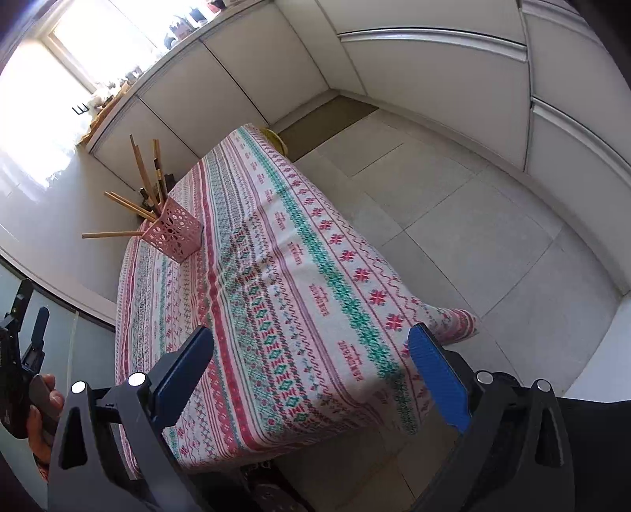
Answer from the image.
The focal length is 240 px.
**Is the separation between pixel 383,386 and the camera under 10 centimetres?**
no

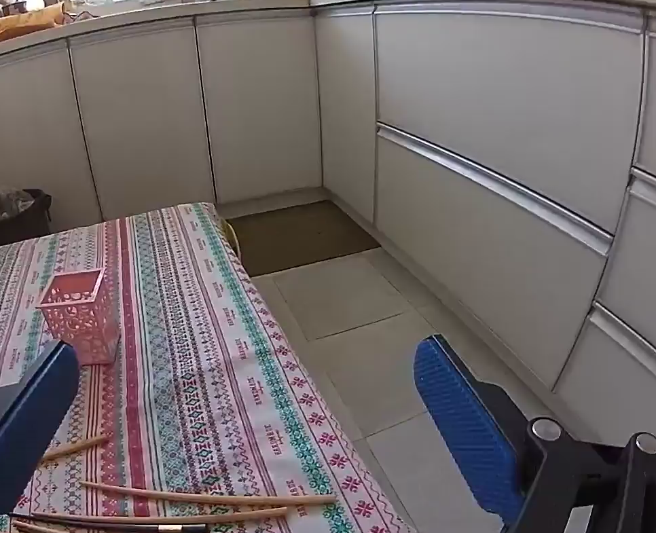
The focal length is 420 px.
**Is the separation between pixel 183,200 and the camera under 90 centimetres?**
no

